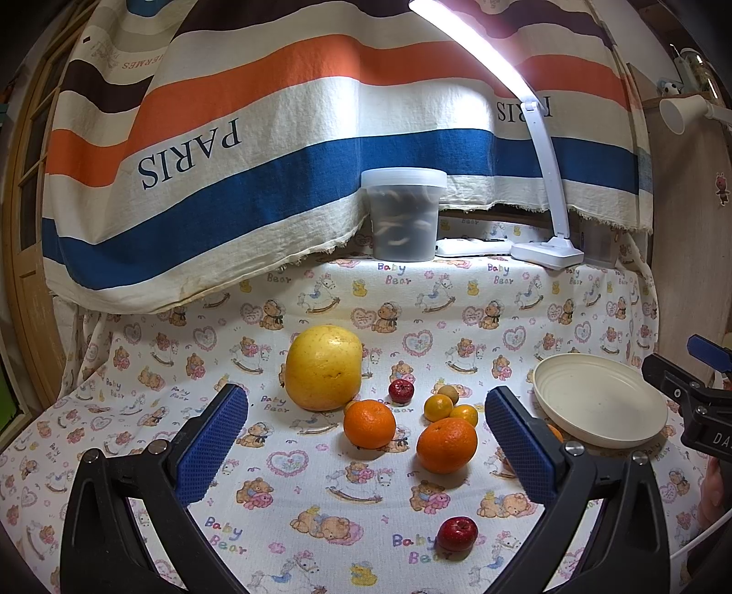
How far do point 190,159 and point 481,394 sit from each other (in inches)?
16.59

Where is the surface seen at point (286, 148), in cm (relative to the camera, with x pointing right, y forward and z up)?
(-7.8, 24.2, 15.6)

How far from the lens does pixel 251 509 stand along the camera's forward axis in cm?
15.4

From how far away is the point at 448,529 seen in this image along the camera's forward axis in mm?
127

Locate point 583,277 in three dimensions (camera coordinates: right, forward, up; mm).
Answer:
(319, 316, 40)

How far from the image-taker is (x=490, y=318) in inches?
12.78

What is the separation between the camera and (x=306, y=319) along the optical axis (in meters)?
0.316

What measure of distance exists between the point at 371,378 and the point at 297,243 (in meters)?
0.175

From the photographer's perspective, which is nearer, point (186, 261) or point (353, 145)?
point (186, 261)

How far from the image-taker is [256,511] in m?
0.153

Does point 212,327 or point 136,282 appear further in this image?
point 212,327

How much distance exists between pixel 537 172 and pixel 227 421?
1.566 ft

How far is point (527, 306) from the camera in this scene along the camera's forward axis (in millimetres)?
322

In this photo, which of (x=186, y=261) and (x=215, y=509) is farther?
(x=186, y=261)

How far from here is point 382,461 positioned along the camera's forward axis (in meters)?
0.211

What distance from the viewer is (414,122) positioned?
0.319m

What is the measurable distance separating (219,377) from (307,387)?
0.491 ft
